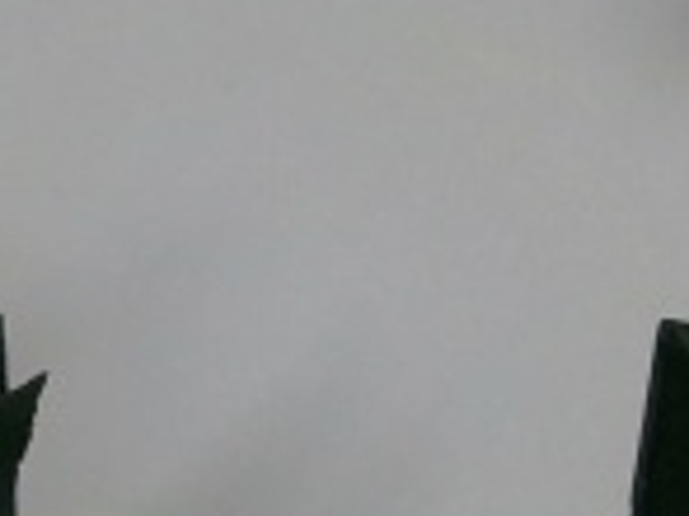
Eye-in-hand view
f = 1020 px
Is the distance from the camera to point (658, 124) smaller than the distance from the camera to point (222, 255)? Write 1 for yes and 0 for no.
0
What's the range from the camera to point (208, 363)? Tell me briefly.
About 24.8 centimeters.
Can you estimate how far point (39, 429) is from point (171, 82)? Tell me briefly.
Straight line: 12.3 centimeters.
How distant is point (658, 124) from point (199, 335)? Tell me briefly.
17.7 centimeters
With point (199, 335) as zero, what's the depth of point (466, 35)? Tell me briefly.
Approximately 9.9 centimeters.
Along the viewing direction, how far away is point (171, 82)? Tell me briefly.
I'd estimate 30.6 centimeters.
